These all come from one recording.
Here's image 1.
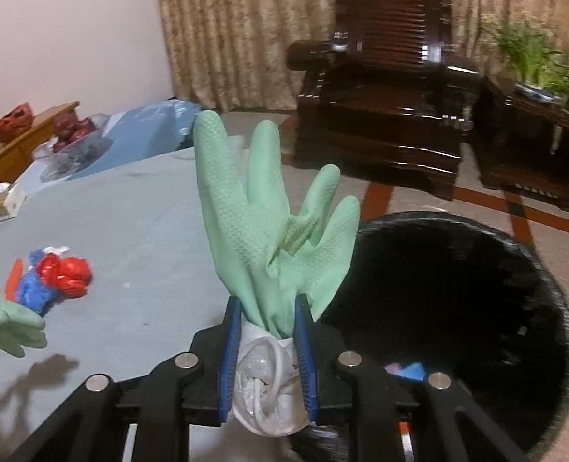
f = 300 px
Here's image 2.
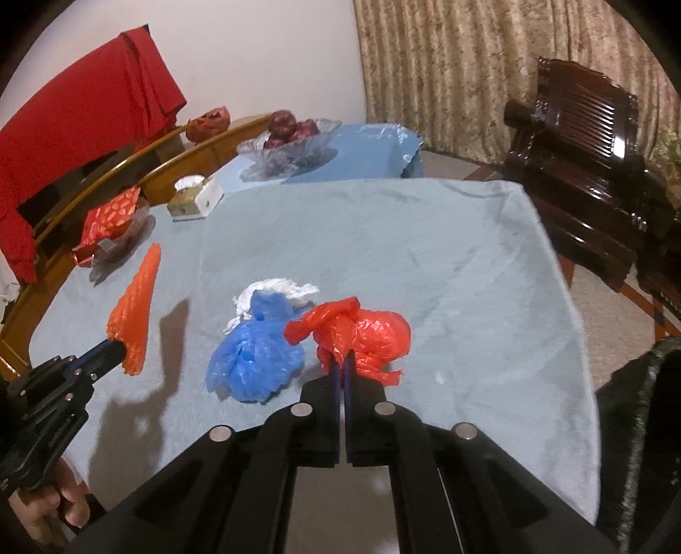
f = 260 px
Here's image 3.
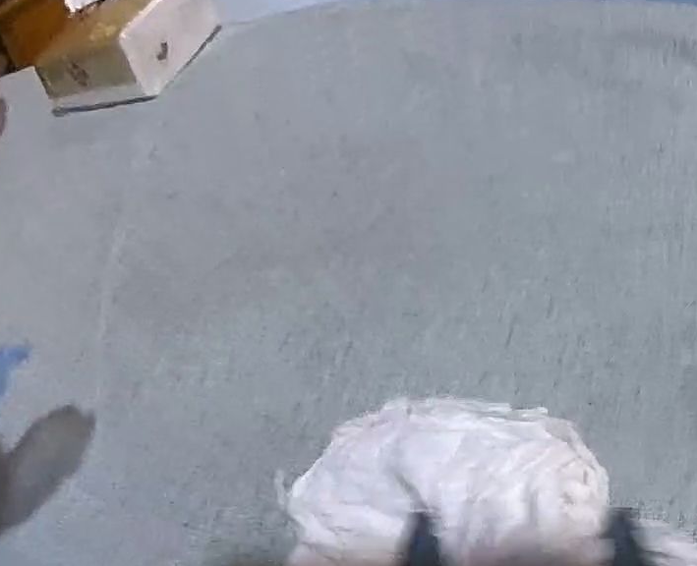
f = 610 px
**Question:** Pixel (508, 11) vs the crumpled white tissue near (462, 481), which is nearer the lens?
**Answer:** crumpled white tissue near (462, 481)

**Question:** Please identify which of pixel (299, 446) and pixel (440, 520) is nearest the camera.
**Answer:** pixel (440, 520)

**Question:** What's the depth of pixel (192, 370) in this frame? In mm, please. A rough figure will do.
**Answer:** 185

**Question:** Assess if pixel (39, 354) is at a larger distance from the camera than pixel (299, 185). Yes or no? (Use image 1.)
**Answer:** no

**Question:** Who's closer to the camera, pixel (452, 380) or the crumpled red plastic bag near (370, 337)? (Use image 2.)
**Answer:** crumpled red plastic bag near (370, 337)

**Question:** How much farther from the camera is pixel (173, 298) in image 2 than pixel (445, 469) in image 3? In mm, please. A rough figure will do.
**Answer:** 217

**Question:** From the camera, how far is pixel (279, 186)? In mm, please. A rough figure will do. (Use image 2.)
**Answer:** 486

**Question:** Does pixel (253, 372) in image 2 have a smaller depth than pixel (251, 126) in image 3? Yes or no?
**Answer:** yes

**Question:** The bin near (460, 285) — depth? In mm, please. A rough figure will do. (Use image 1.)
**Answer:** 353

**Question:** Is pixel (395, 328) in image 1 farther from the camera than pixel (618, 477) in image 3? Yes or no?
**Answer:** yes

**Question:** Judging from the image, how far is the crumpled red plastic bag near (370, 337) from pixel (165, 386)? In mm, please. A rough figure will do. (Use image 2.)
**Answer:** 251

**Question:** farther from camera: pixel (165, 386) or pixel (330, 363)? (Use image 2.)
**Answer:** pixel (165, 386)

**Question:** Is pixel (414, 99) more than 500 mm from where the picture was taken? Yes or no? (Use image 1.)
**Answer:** yes

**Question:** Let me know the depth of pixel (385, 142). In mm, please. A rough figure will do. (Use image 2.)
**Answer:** 665

